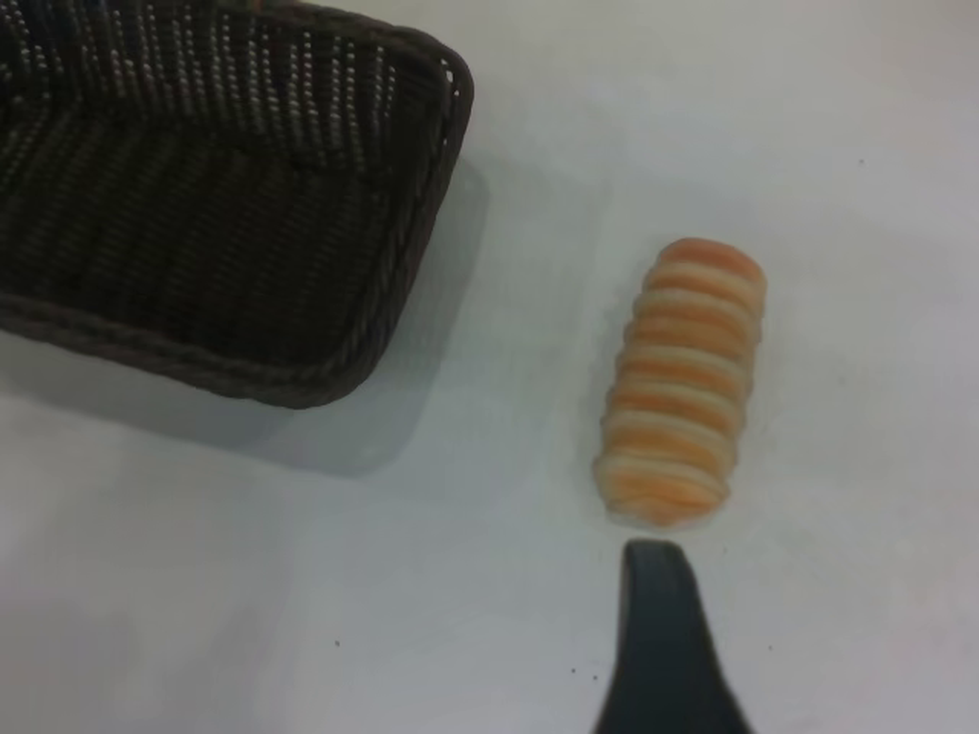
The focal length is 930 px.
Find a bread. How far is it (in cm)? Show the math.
Pixel: (686, 383)
Endpoints: (650, 523), (713, 241)
Size in the image = sqrt((713 - 650)^2 + (523 - 241)^2) = 289 px
Actual size ≈ 14.5 cm
Depth = focal length * actual size / size in the image = 930 * 14.5 / 289 = 46.7 cm
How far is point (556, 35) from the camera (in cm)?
57.5
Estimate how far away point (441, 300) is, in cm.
49.8
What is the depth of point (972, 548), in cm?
42.9
